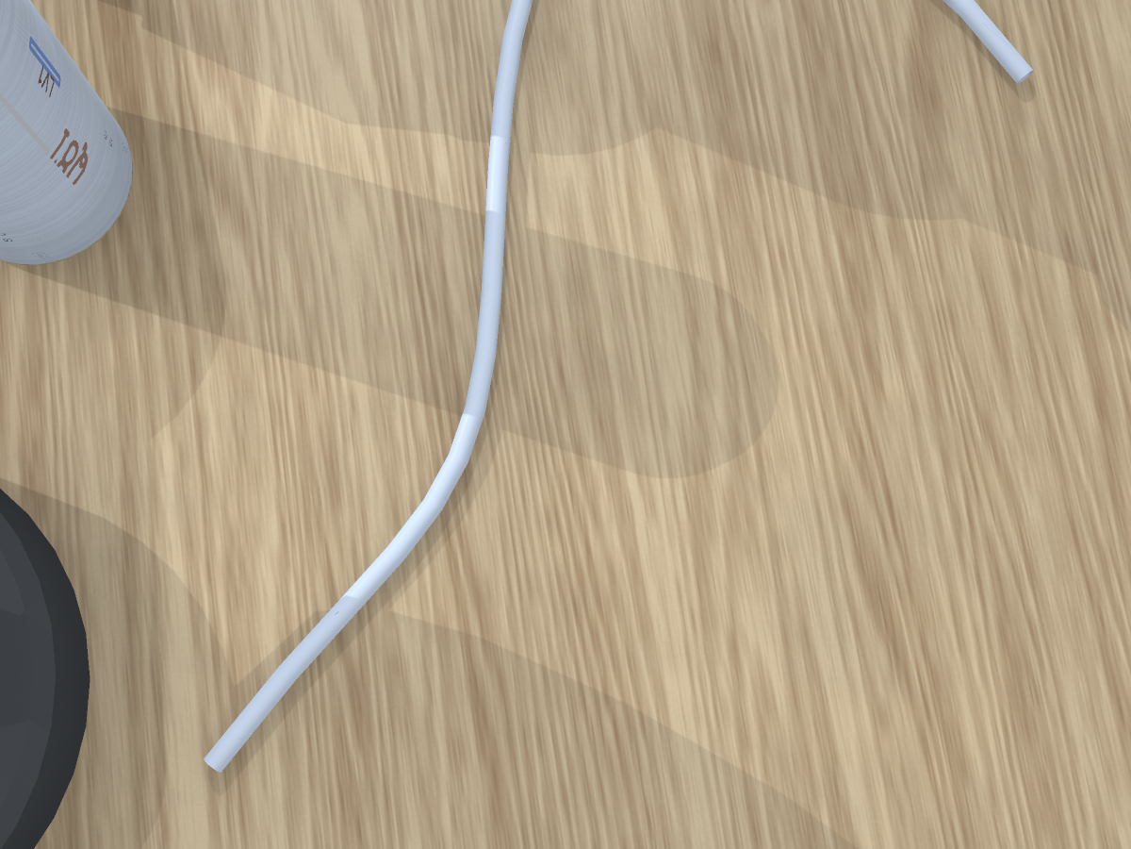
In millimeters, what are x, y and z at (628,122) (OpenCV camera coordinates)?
(18, -88, 414)

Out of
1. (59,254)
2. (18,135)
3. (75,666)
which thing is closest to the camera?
(18,135)

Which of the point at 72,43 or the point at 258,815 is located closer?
the point at 258,815

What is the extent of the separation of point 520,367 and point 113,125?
129 millimetres

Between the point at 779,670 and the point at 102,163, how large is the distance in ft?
0.738

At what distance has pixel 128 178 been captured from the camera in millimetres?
400

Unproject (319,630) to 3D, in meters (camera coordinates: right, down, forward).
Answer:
(-0.065, 0.054, 0.377)

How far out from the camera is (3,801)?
33.9cm

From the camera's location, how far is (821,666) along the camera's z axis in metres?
0.383

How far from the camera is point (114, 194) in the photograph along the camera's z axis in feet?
1.286

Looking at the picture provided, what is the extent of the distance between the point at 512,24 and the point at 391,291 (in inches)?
3.37

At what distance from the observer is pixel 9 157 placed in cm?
33.7

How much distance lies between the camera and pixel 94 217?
1.274 ft

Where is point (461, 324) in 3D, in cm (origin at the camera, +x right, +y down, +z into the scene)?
(-2.9, -2.8, 40.1)

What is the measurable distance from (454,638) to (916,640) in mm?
124

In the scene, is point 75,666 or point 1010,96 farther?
point 1010,96

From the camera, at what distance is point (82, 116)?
1.179 ft

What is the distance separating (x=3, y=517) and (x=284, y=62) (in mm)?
153

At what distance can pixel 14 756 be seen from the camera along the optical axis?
1.119 feet

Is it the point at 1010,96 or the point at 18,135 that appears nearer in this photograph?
the point at 18,135

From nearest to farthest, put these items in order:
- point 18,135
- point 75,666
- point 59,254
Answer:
point 18,135
point 75,666
point 59,254

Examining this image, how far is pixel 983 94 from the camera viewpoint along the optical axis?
16.43 inches

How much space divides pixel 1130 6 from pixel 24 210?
1.046ft
